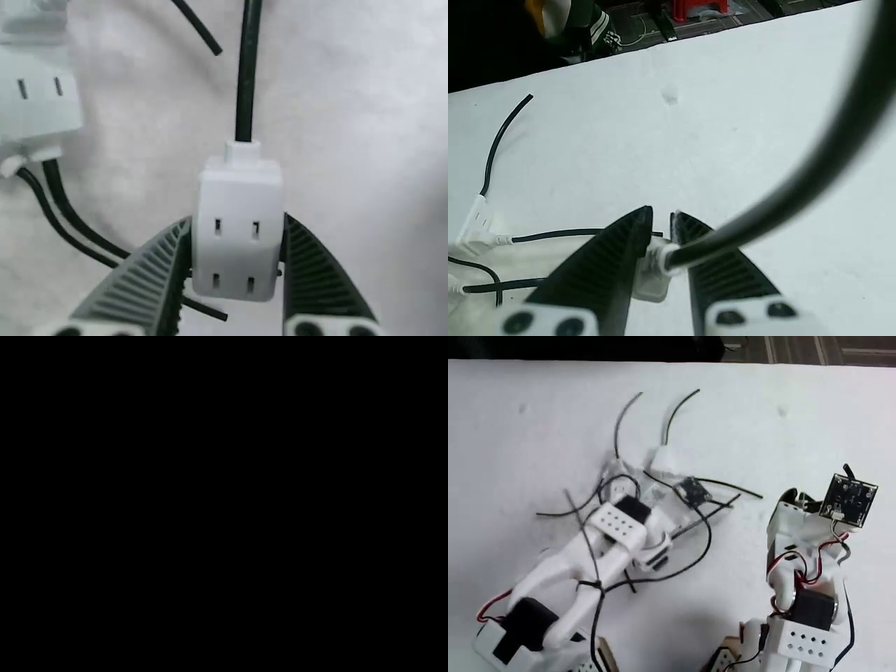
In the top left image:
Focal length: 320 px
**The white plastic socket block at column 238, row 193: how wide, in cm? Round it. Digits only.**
3

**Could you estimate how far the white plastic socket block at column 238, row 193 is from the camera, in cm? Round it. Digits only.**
11

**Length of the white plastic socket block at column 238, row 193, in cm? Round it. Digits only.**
6

